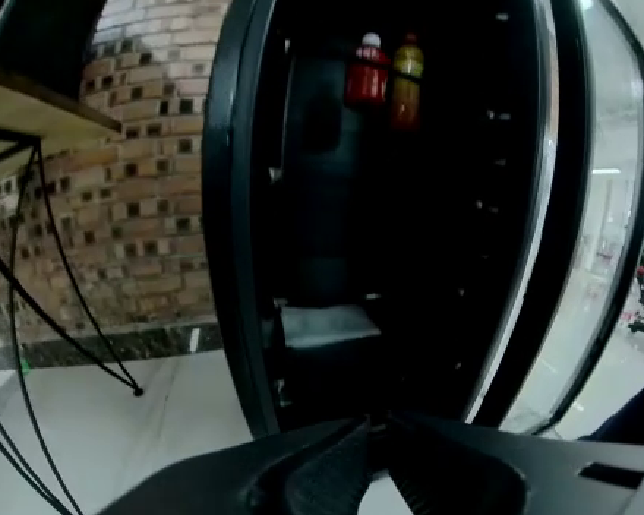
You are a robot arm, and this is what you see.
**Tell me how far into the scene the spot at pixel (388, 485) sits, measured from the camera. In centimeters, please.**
Approximately 28.8 centimeters.

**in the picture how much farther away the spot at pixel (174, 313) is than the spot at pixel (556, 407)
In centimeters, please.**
Approximately 46.7 centimeters.

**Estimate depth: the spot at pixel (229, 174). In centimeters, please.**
Approximately 16.4 centimeters.

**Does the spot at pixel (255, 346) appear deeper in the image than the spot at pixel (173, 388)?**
No.

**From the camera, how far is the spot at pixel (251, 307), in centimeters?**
Approximately 18.1 centimeters.

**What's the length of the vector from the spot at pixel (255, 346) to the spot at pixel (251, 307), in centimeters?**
Approximately 3.6 centimeters.

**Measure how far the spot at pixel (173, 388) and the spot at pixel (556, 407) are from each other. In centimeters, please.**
Approximately 116.8 centimeters.

